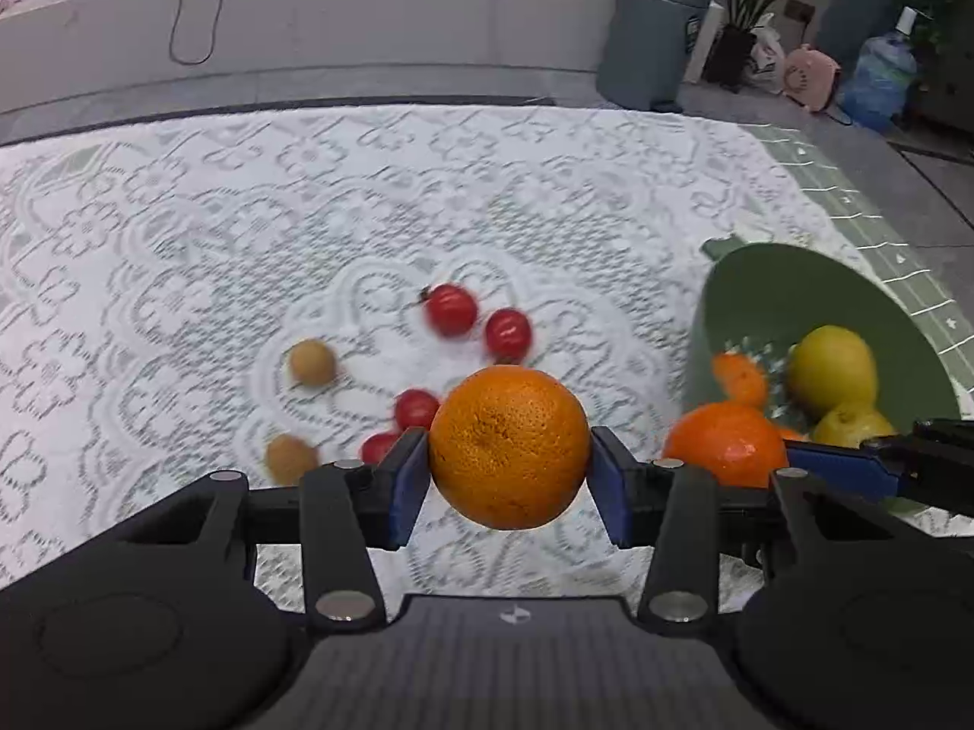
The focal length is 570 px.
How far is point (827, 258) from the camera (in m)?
0.35
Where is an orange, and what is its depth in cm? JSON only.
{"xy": [509, 447], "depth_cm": 13.4}
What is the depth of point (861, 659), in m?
0.04
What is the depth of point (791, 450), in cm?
17.1
